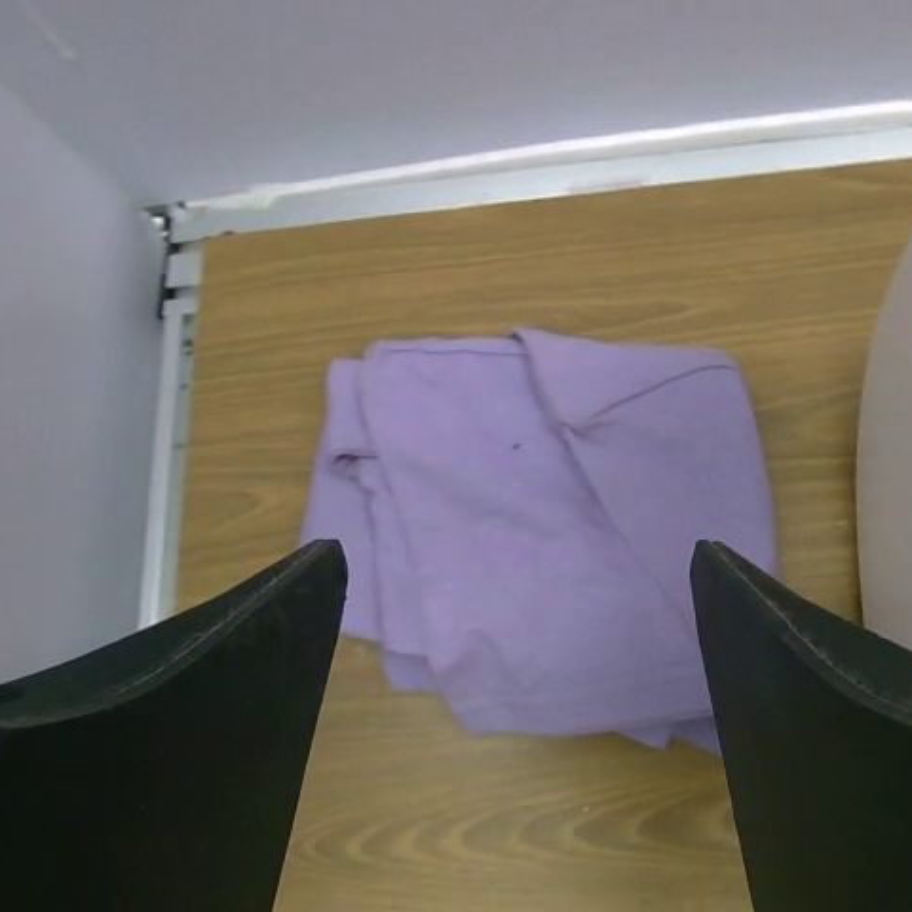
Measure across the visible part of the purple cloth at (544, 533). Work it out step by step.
True span ≈ 20.8 cm
Endpoints: (308, 514), (774, 553)
Span in the image = √((774 − 308)² + (553 − 514)²) = 468 px
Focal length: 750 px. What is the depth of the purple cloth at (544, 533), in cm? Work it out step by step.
Distance = focal length × true span ÷ span in the image = 750 × 20.8 ÷ 468 = 33.3 cm
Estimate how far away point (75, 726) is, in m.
0.065
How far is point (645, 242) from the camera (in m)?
0.388
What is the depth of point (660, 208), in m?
0.392
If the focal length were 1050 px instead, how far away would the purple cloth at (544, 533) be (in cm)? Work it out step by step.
Distance = focal length × true span ÷ span in the image = 1050 × 20.8 ÷ 468 = 46.7 cm
